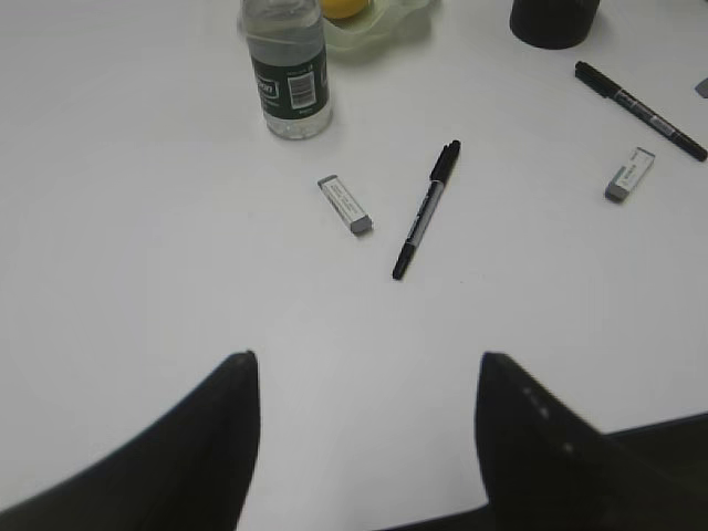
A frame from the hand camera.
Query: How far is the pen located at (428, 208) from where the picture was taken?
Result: 41.3 cm
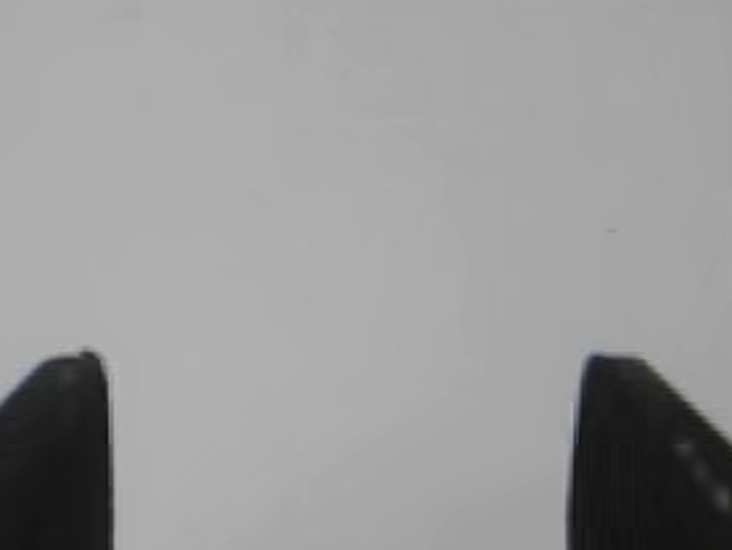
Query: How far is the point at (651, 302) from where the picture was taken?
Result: 37.8 cm
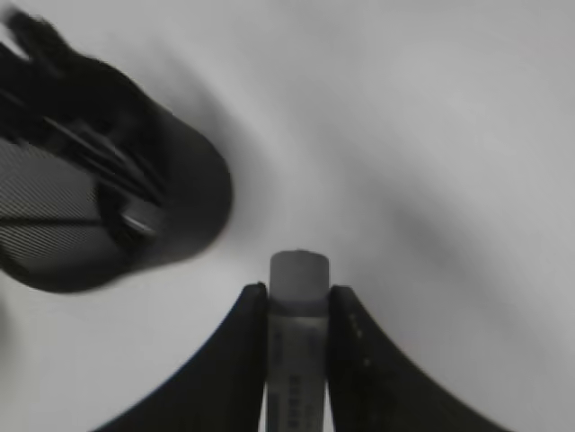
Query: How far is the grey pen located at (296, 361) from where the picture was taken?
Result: 11.2 cm
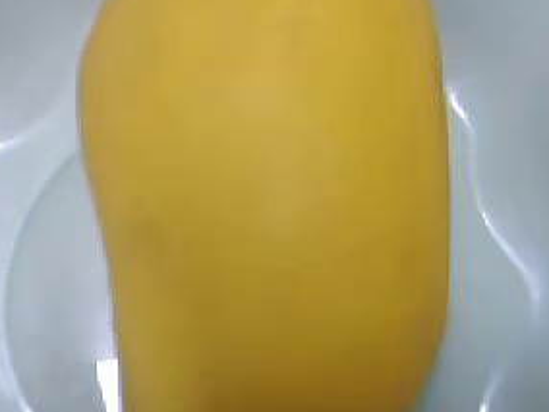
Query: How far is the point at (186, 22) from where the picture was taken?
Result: 14.5 cm
